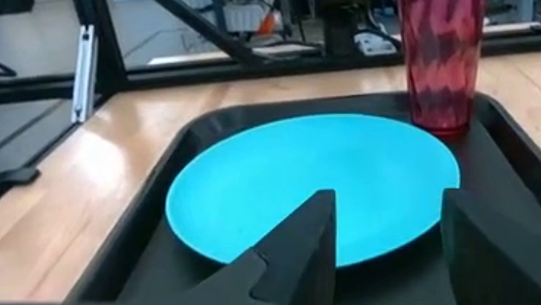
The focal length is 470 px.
Estimate depth: the point at (327, 129).
Answer:
47 centimetres.
What's the distance to the point at (336, 32) from the camera position?
Answer:
70 centimetres.
How do the point at (253, 88) and the point at (363, 151) compare, which is closer to the camera?
Answer:
The point at (363, 151).
